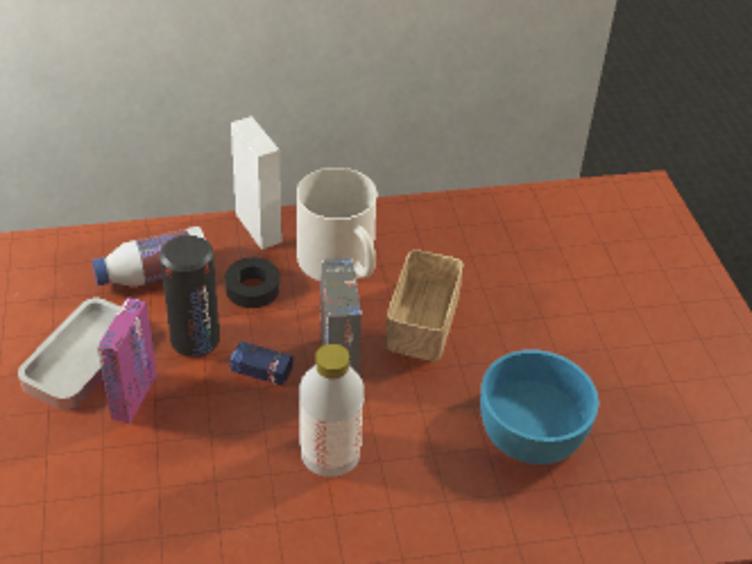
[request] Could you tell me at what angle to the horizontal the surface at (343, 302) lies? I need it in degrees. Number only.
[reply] 1
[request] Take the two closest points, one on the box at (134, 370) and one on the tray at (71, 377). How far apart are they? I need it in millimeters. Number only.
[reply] 26
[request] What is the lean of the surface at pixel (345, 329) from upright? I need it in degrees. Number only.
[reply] 0
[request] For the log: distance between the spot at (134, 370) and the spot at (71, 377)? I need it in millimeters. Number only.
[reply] 94
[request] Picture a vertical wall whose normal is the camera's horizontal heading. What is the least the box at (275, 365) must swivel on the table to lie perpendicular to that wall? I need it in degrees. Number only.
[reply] 75
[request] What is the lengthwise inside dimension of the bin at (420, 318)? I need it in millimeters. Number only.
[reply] 108
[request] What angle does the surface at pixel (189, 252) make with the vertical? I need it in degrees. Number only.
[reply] 89
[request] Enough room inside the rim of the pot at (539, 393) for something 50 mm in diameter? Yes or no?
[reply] yes
